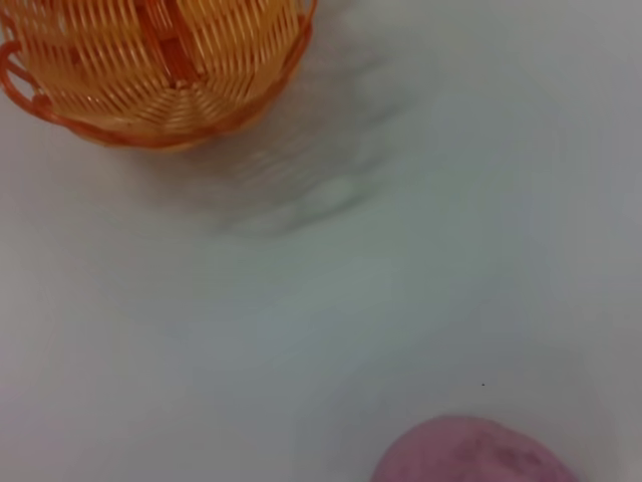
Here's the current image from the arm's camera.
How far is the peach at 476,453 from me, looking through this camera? Approximately 172 mm.
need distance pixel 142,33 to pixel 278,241 Approximately 113 mm.
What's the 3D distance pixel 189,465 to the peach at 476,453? Approximately 94 mm.
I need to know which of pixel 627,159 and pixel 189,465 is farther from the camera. Pixel 627,159.
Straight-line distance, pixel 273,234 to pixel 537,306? Approximately 102 mm.
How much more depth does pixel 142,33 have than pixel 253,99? Approximately 47 mm.
